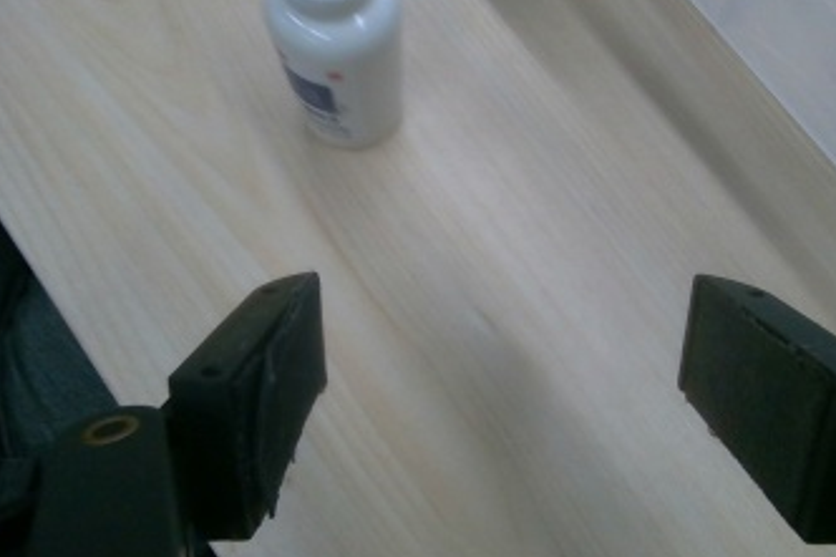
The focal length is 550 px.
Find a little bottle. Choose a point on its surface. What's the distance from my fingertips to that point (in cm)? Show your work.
Where the fingertips would meet: at (495, 311), depth ≈ 11.2 cm
Little bottle: at (336, 49), depth ≈ 11.6 cm
Forward = object depth − fingertip depth = 11.6 − 11.2 = 0.4 cm
Right of the fingertips ≈ -3.3 cm
Down from the fingertips ≈ -5.5 cm
Total distance = √(forward² + right² + down²) = √(0.4² + (-3.3)² + (-5.5)²) = 6.4 cm
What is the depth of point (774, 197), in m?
0.173
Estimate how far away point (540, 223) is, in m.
0.165
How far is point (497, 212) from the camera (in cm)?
16.4
